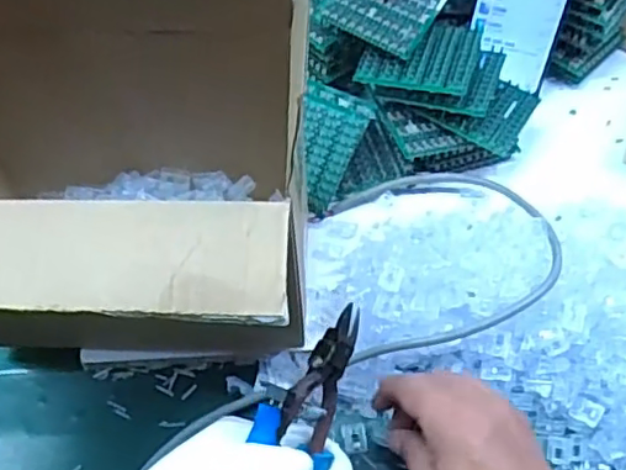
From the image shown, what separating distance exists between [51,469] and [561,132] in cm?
49.5

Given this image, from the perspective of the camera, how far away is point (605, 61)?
2.353 ft

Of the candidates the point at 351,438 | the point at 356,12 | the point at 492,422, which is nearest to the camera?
the point at 492,422

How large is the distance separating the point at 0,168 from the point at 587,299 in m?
0.42

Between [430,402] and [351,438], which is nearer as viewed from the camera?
[430,402]

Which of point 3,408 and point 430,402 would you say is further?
point 3,408

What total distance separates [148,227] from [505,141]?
1.103ft

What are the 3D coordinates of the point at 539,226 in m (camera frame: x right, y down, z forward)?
(0.168, -0.004, 0.544)

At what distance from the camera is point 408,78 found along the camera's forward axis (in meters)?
0.59

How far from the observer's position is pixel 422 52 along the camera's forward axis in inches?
23.49

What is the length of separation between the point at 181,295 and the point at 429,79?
0.31 m

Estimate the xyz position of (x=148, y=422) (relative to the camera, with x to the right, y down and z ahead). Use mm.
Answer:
(-116, 132, 496)

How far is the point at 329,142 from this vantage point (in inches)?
22.80

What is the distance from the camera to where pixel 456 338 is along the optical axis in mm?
494

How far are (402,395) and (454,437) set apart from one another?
0.152 ft

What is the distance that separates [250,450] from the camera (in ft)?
1.33

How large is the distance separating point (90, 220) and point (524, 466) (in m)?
0.27

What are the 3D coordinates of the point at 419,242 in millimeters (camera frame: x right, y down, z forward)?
(79, 7, 540)

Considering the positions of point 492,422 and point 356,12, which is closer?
point 492,422

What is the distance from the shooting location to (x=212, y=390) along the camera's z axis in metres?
0.51

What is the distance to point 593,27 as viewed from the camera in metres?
0.66

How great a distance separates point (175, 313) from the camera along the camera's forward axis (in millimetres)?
353

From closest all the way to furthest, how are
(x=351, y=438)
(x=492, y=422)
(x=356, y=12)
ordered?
(x=492, y=422), (x=351, y=438), (x=356, y=12)
